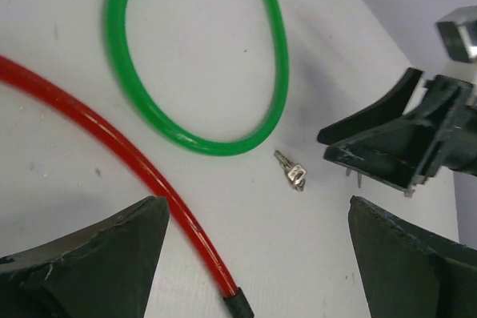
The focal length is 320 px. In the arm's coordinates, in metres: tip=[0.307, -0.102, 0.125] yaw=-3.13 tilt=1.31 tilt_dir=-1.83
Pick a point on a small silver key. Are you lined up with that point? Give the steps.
Small silver key: at (296, 173)
Going straight down, the gripper lands at: (151, 222)
Gap right in the picture ≈ 0.150 m
Gap up in the picture ≈ 0.066 m
Picture right, in the arm's axes = (cos(yaw), sin(yaw)) = (cos(-3.13), sin(-3.13)) = (-1.000, -0.012)
Picture up, in the arm's axes = (-sin(yaw), cos(yaw)) = (0.012, -1.000)
Move = gap right × picture right + gap up × picture up = 0.150 × (-1.000, -0.012) + 0.066 × (0.012, -1.000) = (-0.149, -0.068) m
New position = tip + move = (0.307, -0.102) + (-0.149, -0.068) = (0.158, -0.170) m
Distance to move = √((-0.149)² + (-0.068)²) = 0.164 m
Lined up (within 0.02 m)? 0.164 ≥ 0.02, so no
